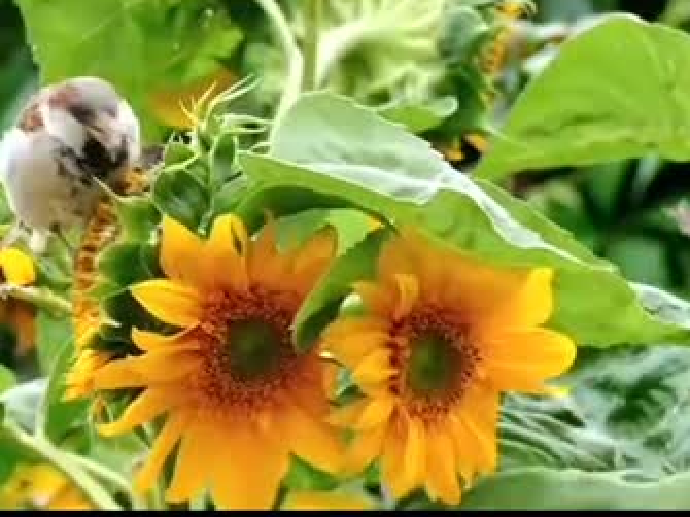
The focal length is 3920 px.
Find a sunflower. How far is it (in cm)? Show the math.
Location: (227, 367)
Endpoints: (225, 507), (231, 217)
Size in the image = √((231 − 225)² + (507 − 217)²) = 290 px
True size ≈ 13.9 cm
Depth = focal length × true size / size in the image = 3920 × 13.9 / 290 = 187.9 cm
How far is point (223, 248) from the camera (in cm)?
184.6
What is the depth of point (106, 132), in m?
1.91
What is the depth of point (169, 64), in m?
2.32
